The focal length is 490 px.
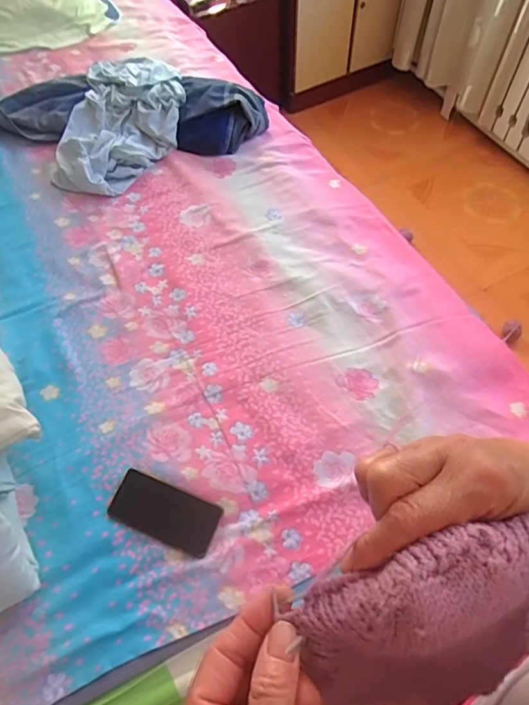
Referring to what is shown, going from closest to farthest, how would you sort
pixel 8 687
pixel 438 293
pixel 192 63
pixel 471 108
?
pixel 8 687, pixel 438 293, pixel 192 63, pixel 471 108

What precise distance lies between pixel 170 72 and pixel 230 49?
0.90 meters

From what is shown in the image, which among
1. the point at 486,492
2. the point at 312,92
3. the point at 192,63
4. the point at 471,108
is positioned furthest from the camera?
the point at 312,92

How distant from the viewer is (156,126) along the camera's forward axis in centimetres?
118.8

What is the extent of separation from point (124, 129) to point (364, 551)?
1216 mm

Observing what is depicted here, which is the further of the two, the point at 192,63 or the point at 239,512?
the point at 192,63

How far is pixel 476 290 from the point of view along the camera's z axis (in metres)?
1.58

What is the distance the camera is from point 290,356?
864 millimetres

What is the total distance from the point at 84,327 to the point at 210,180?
1.527 ft

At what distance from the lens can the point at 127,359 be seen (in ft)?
2.91

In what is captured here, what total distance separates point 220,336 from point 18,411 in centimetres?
35.4

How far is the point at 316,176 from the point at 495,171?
1027 millimetres

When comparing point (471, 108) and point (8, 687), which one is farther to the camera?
point (471, 108)

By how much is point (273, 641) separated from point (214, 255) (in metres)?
0.86

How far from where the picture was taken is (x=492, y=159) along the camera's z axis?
1849mm

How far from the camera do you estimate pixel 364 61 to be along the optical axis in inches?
86.05

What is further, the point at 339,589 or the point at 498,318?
the point at 498,318

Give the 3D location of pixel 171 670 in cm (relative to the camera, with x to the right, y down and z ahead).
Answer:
(-12.2, 41.5, 64.0)

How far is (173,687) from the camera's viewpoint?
632 millimetres

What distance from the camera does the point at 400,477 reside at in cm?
23.5

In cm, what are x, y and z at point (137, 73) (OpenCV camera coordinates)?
(-32.1, -70.3, 123.2)

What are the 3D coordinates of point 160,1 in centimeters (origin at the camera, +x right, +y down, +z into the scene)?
(-36.2, -121.7, 169.7)

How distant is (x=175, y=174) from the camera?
1.16 meters
